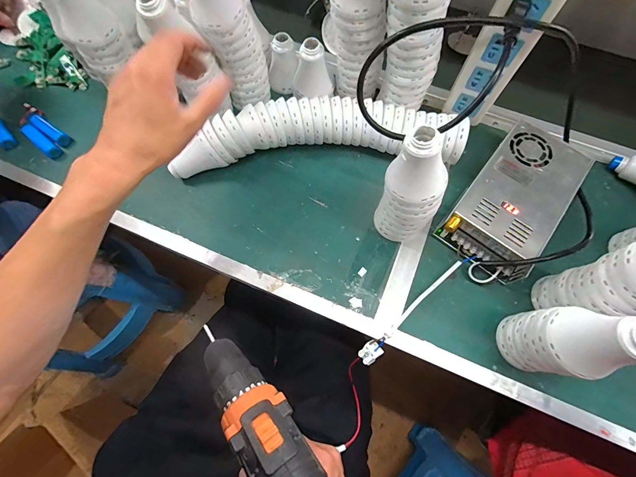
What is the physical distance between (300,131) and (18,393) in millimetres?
423

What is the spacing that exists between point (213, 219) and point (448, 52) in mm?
530

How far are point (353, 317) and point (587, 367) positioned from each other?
0.228 m

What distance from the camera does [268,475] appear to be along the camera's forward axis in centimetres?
22.3

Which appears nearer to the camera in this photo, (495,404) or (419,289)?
(419,289)

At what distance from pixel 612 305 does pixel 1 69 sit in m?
0.952

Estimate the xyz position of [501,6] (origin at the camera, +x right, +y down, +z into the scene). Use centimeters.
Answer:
(19.0, -24.1, 32.0)

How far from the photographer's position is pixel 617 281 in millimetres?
297

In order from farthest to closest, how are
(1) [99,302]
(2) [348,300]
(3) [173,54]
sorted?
(1) [99,302] → (2) [348,300] → (3) [173,54]

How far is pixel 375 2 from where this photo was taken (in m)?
0.356

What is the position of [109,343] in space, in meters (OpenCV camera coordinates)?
(-0.615, 0.311, 0.912)

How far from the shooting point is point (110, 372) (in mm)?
1044

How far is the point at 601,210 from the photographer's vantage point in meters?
0.443

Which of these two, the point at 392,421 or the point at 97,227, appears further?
the point at 392,421

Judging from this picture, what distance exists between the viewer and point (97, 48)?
40.4cm

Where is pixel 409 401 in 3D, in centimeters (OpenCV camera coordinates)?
(31.6, 56.5, 107.0)

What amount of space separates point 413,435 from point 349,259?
0.875m

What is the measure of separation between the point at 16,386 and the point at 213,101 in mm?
327

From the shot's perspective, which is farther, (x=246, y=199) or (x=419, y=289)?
(x=246, y=199)

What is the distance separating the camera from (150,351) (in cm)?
110.4

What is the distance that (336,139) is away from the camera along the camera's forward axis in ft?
1.480

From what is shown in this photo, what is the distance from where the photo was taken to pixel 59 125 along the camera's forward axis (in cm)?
52.7

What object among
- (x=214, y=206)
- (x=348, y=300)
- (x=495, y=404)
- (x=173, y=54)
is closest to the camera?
(x=173, y=54)
